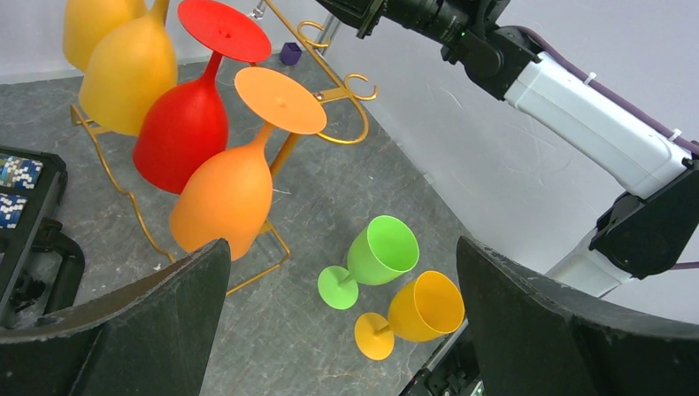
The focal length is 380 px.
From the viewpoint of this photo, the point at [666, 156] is 36 cm away.
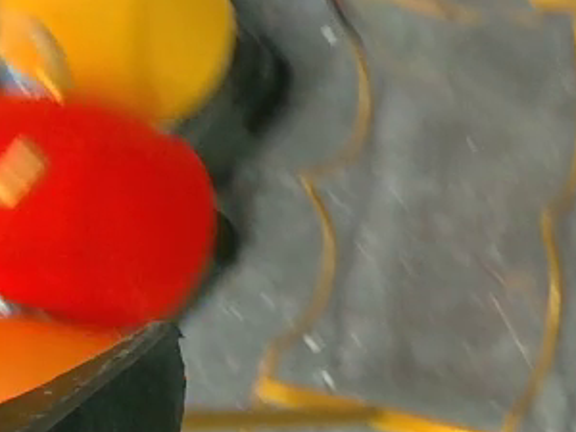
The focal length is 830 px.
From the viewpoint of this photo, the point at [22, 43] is 32 cm away.
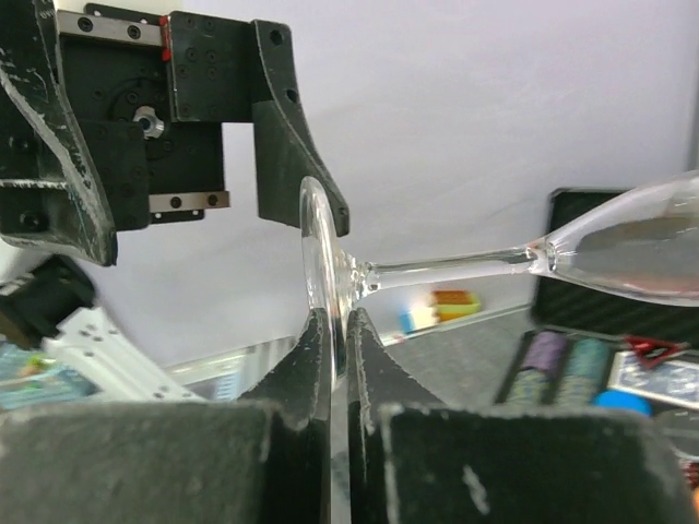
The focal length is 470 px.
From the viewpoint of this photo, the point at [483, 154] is 72 cm away.
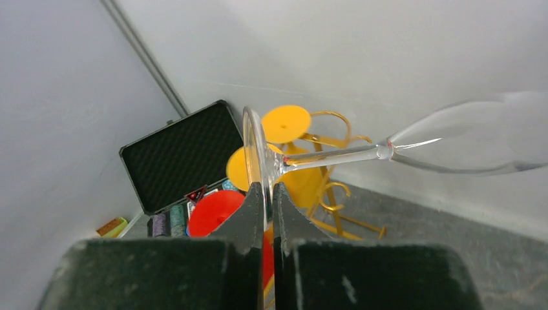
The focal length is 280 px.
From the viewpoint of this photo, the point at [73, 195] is 76 cm away.
